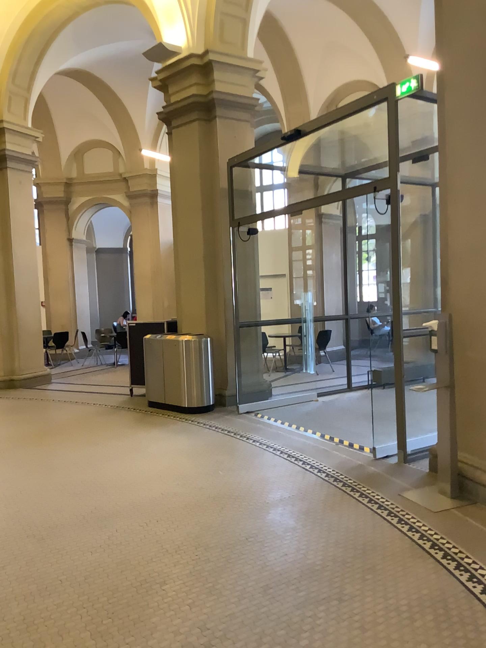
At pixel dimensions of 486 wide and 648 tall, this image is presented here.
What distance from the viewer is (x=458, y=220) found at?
12.9 ft

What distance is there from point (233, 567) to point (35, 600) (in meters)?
1.03

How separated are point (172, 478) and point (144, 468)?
1.25ft

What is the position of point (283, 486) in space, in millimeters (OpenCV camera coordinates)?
(324, 1317, 4191)

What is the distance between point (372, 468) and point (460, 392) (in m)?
1.09

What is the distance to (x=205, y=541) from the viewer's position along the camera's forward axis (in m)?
3.30

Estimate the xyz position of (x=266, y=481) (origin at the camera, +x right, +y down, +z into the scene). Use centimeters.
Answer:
(19, 132, 432)

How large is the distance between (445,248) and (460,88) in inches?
44.9

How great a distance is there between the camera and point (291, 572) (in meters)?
2.91

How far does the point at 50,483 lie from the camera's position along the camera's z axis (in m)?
4.40

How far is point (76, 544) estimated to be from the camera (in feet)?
10.9

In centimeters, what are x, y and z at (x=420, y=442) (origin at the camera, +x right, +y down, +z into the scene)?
(156, 110, 472)

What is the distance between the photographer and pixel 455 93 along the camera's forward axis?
3.90m

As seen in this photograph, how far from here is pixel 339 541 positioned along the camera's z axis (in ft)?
10.6

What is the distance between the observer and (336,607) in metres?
2.58

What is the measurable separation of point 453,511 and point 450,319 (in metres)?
1.32

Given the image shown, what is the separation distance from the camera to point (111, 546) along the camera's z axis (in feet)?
10.8

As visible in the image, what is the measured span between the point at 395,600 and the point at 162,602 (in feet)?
3.75
